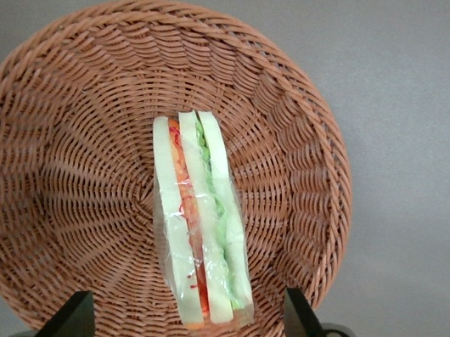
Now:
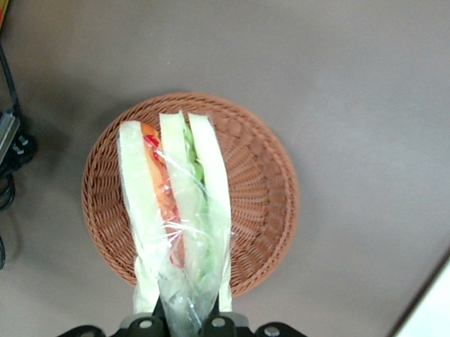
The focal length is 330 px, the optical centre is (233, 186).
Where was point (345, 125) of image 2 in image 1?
[410, 50]
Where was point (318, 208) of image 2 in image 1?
[374, 196]
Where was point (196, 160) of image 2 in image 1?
moved
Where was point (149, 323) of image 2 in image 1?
on the gripper
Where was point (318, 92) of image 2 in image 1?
out of view
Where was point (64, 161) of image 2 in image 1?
out of view
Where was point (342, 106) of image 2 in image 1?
[404, 17]
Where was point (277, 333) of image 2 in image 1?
on the gripper
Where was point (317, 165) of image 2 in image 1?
[368, 125]
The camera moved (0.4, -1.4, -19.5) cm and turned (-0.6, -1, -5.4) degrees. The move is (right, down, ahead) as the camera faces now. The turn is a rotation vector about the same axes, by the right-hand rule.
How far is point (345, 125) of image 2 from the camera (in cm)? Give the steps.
Match in image 1: (410, 50)
Lens distortion: small
With the camera's turn undone = (410, 50) rotated by (0.6, 1, 5.4) degrees = (431, 62)
Shift in x = 431 - 345 = 86 px
Pixels from centre = 431 - 233 = 198 px
Depth = (focal length * move right - pixels from centre * move ahead) / shift = (330 * 0.4 - 198 * (-19.5)) / 86 = (132 - (-3861)) / 86 = 3993 / 86 = 46.4 cm
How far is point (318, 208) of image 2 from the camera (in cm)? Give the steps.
Match in image 1: (374, 196)
Lens distortion: small
With the camera's turn undone = (374, 196) rotated by (0.6, 1, 5.4) degrees = (379, 206)
Shift in x = 379 - 318 = 61 px
Pixels from centre = 379 - 233 = 146 px
Depth = (focal length * move right - pixels from centre * move ahead) / shift = (330 * 0.4 - 146 * (-19.5)) / 61 = (132 - (-2847)) / 61 = 2979 / 61 = 48.8 cm
